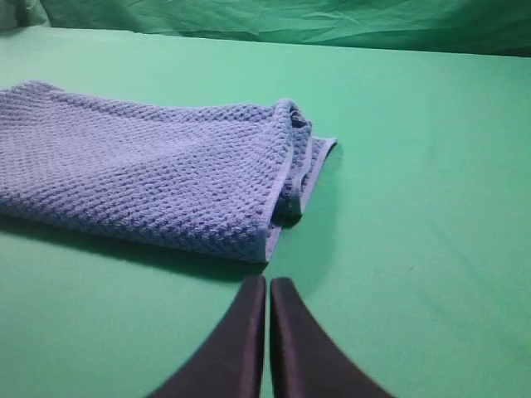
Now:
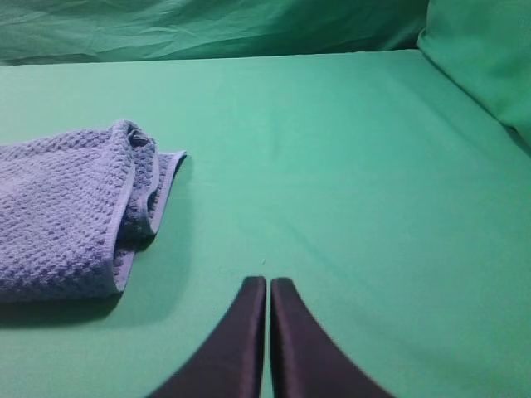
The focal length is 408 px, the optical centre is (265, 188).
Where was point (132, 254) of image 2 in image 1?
[279, 229]
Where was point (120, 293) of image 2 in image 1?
[266, 263]
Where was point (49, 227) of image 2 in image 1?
[213, 189]
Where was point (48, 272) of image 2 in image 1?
[210, 229]
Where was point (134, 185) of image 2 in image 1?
[290, 164]
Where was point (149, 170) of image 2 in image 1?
[303, 152]
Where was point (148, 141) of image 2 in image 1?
[305, 123]
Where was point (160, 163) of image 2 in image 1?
[313, 147]
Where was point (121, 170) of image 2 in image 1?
[282, 148]
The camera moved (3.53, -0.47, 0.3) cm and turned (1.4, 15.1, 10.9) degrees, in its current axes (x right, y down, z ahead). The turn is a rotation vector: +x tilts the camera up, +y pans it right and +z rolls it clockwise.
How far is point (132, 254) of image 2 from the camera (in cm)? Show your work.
In image 1: (279, 229)
Lens distortion: small
Without the rotation = (279, 229) rotated by (-1.4, -15.1, -10.9) degrees = (179, 247)
Shift in x = 179 - 132 = 47 px
Pixels from centre = 179 - 265 = -86 px
Depth = (focal length * move right - pixels from centre * move ahead) / shift = (408 * 3.53 - (-86) * 0.3) / 47 = (1440.24 - (-25.8)) / 47 = 1466.04 / 47 = 31.2 cm
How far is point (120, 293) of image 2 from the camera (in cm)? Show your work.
In image 1: (266, 263)
Lens distortion: small
Without the rotation = (266, 263) rotated by (-1.4, -15.1, -10.9) degrees = (172, 285)
Shift in x = 172 - 120 = 52 px
Pixels from centre = 172 - 265 = -93 px
Depth = (focal length * move right - pixels from centre * move ahead) / shift = (408 * 3.53 - (-93) * 0.3) / 52 = (1440.24 - (-27.9)) / 52 = 1468.14 / 52 = 28.2 cm
